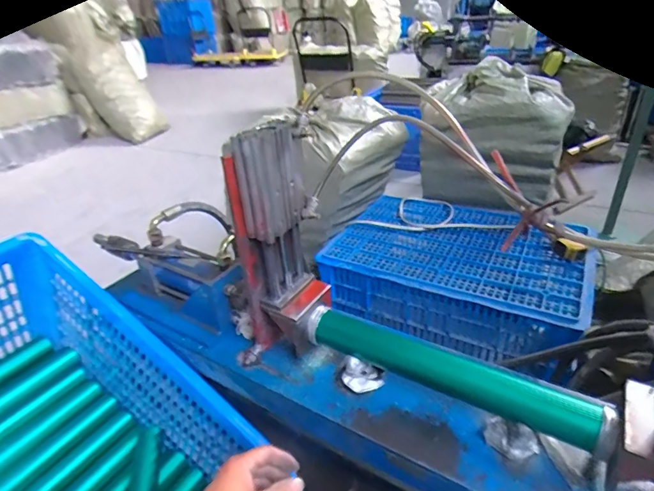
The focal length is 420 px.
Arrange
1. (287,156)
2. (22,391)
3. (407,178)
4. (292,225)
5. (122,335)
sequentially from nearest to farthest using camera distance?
(287,156) → (292,225) → (122,335) → (22,391) → (407,178)

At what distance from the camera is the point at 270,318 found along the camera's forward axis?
62.3 centimetres

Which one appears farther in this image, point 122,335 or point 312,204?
point 122,335

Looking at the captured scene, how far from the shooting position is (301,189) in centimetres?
55.6

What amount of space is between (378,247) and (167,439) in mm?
660

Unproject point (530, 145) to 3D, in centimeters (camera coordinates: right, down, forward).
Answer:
(50.1, -24.6, 103.8)

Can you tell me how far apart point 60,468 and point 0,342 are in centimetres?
28.5

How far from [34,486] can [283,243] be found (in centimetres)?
75.4

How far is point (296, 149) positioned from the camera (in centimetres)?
51.9

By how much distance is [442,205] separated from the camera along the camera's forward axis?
4.188 ft

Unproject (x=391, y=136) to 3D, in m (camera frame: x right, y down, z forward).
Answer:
(0.169, -0.284, 1.101)

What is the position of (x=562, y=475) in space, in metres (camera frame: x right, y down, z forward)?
(0.262, 0.256, 0.469)

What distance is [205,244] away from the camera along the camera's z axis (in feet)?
2.85

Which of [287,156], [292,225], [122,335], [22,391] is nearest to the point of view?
[287,156]

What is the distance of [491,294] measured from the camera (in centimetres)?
93.3

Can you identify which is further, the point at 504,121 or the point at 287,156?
the point at 504,121

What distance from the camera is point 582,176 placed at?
2223mm

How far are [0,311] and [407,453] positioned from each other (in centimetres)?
81.3

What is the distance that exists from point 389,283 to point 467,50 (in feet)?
7.10

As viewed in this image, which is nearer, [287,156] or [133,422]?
[287,156]

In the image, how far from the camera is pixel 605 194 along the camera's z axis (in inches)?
79.93

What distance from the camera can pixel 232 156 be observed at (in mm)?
469

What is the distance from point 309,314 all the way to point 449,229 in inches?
26.95
